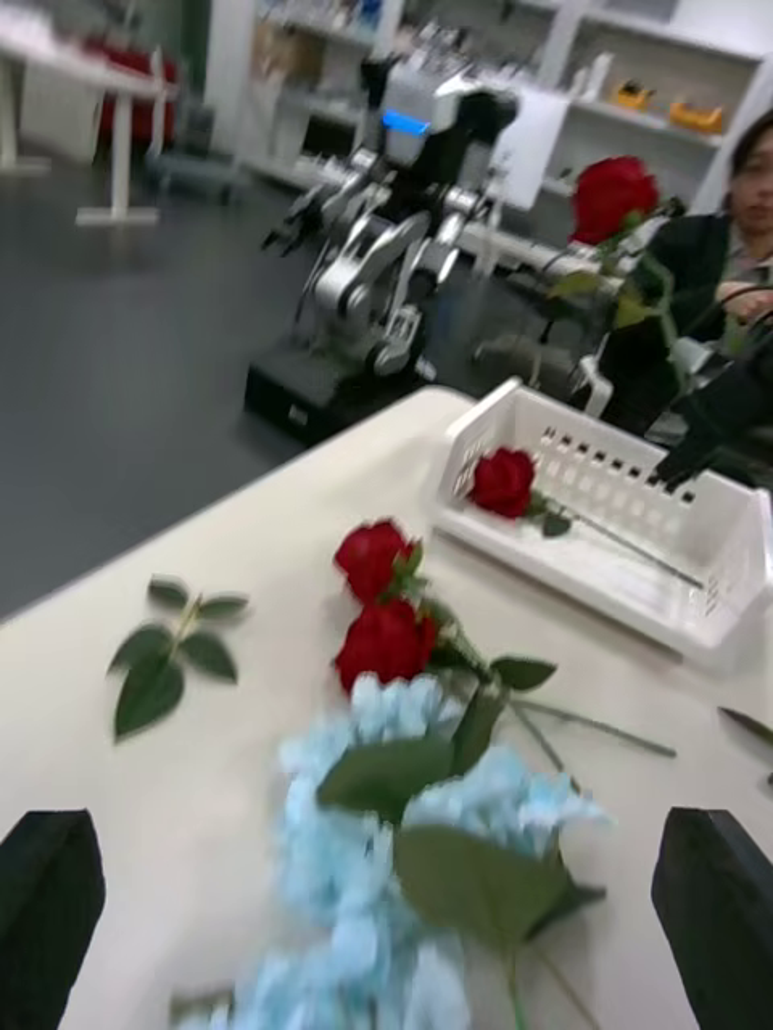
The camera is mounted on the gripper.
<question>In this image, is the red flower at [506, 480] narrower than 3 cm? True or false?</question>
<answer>false</answer>
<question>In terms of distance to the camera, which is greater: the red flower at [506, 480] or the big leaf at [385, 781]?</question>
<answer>red flower</answer>
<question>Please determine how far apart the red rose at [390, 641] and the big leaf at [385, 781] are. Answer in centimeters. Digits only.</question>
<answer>13.8</answer>
